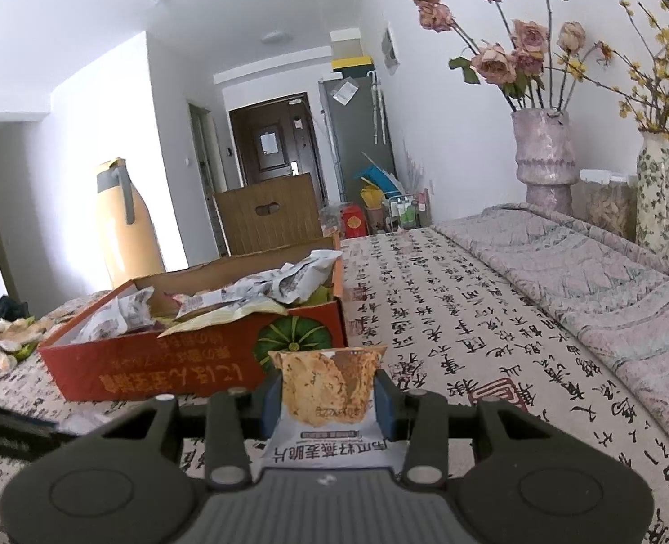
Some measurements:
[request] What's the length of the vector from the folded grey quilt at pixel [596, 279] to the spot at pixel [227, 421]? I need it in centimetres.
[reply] Approximately 41 centimetres.
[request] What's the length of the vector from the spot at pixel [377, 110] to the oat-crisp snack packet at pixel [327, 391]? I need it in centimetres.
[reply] Approximately 317 centimetres.
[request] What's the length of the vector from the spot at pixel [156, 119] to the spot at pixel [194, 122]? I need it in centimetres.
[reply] Approximately 101 centimetres.
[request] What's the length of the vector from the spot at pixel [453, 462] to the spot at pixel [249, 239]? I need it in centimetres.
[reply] Approximately 120 centimetres.
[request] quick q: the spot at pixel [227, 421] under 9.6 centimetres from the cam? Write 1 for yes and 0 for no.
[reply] 1
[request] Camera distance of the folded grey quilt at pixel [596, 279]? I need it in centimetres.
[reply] Approximately 31 centimetres.
